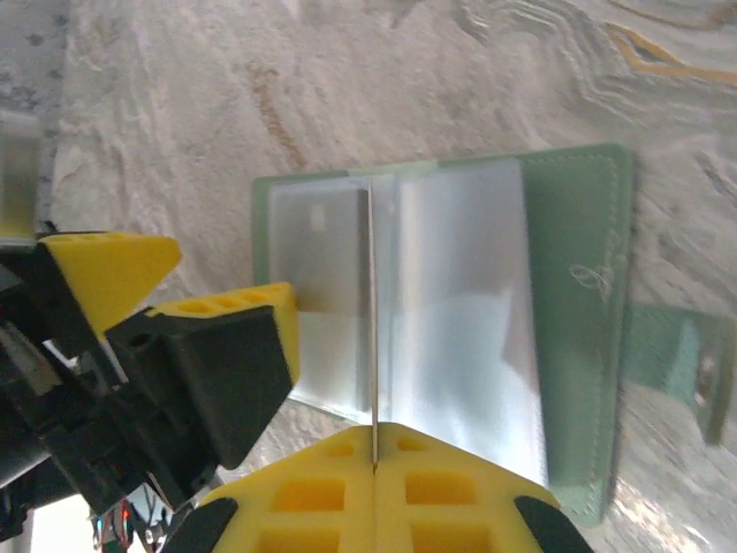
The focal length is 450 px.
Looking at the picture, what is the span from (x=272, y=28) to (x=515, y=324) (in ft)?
0.589

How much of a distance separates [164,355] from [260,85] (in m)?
0.149

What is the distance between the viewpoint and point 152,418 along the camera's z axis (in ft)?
0.438

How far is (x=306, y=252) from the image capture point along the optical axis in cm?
19.4

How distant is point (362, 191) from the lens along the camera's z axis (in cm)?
16.9

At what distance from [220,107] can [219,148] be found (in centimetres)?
2.2

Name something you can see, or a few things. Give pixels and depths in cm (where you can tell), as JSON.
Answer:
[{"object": "credit card", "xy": [371, 323]}, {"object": "card holder", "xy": [576, 288], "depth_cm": 12.7}]

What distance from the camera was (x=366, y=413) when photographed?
178 mm

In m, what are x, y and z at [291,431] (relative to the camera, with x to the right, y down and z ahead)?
(-0.038, 0.074, 0.217)

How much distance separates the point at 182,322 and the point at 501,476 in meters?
0.102

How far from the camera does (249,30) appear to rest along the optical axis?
226 millimetres

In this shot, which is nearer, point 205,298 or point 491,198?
point 491,198

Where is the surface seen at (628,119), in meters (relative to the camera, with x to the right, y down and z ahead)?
(0.068, -0.041, 0.117)

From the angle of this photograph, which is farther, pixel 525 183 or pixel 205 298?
pixel 205 298

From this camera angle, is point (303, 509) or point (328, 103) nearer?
point (303, 509)

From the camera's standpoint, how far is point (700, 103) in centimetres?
10.7

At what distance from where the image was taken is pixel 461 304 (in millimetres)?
141

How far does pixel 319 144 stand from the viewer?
0.195 m
